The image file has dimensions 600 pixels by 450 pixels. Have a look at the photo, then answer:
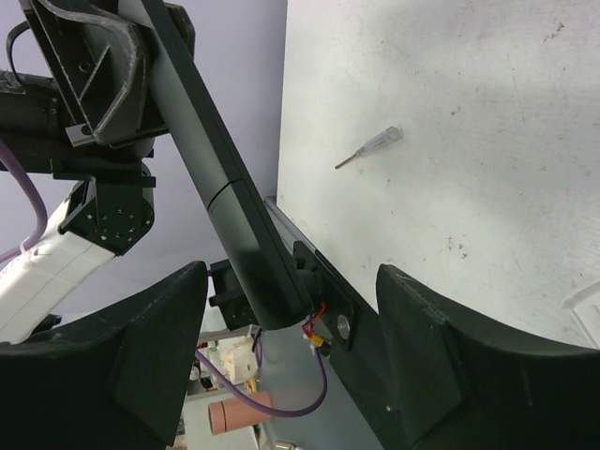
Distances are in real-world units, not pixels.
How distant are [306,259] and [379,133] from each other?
0.788 ft

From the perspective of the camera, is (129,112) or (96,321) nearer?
(96,321)

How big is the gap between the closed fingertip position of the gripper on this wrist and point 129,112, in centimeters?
11.2

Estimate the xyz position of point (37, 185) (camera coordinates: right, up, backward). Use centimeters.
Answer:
(-43.7, 6.5, -61.3)

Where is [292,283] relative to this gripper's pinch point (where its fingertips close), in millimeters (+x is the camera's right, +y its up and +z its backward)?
(1, -2, 18)

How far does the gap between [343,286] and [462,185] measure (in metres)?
0.227

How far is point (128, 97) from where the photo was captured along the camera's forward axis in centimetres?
16.6

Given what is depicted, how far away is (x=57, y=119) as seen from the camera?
269 mm

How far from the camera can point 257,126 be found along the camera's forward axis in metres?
0.706

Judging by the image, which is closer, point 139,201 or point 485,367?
point 485,367

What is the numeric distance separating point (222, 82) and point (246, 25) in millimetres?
103

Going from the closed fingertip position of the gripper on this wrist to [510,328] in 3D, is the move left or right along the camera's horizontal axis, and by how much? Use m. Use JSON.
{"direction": "right", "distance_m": 0.051}

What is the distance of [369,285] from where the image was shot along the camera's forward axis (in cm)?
40.8

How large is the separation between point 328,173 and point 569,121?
0.309m

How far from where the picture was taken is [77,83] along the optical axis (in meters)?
0.197

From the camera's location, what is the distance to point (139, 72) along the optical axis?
0.152 m

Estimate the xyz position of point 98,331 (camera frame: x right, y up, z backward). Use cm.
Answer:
(-4.2, -2.3, -7.7)

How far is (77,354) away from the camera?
0.060m

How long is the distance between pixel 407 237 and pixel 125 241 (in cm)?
25.9

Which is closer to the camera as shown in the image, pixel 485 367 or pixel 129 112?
pixel 485 367

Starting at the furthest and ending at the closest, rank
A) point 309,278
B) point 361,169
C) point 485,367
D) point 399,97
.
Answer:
1. point 309,278
2. point 361,169
3. point 399,97
4. point 485,367

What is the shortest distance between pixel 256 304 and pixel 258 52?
24.36 inches

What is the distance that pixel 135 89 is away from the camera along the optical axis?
162 mm

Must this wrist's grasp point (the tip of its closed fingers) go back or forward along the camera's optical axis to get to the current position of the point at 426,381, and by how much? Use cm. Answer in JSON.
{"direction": "back", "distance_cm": 5.5}

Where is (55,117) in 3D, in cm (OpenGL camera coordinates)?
(-17.8, 7.8, -26.8)

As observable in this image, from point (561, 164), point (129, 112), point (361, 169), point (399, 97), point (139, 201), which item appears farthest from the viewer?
point (361, 169)

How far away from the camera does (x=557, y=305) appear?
8.36 inches
